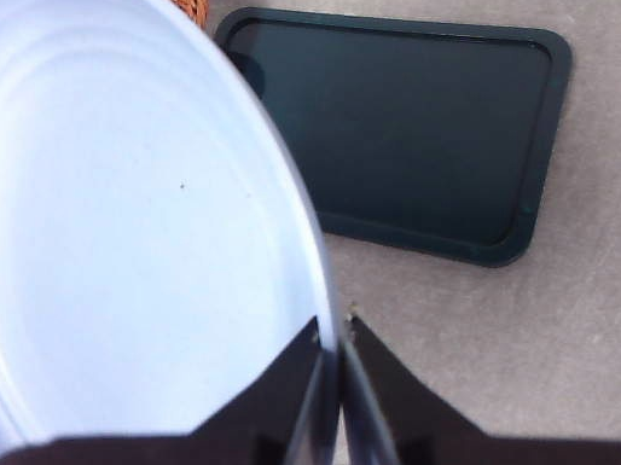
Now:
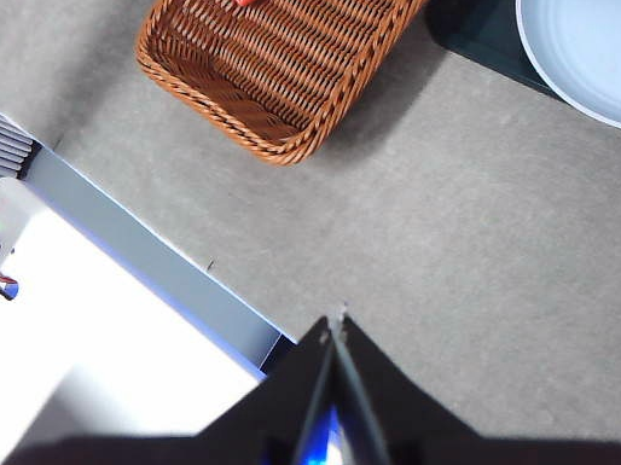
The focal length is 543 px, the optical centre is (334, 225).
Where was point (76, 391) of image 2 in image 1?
out of view
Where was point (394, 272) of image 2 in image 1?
hidden
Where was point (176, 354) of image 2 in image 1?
out of view
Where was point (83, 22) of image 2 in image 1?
out of view
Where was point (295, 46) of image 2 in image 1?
hidden
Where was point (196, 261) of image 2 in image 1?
out of view
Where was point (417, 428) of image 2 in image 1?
on the gripper
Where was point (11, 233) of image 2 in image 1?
out of view
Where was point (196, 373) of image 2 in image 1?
out of view
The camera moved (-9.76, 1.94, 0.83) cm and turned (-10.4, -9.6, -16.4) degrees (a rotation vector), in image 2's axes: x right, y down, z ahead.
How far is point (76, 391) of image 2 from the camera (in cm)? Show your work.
Match in image 1: out of view, so can't triangulate
Depth by eye ≈ 47.4 cm
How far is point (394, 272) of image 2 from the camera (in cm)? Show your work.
Match in image 1: hidden, so can't triangulate
Depth by eye ≈ 38.2 cm
